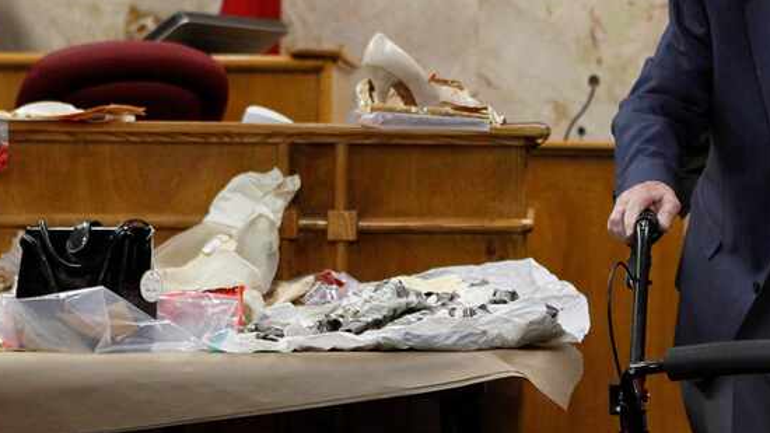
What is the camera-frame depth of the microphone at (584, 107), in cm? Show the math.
Edge pixels: (597, 74), (567, 139)
True size across the view ≈ 27.6 cm
Size in the image = √((597 - 567)² + (139 - 74)²) = 72 px
Focal length ≈ 1670 px
Depth = focal length × true size / size in the image = 1670 × 27.6 / 72 = 640.2 cm
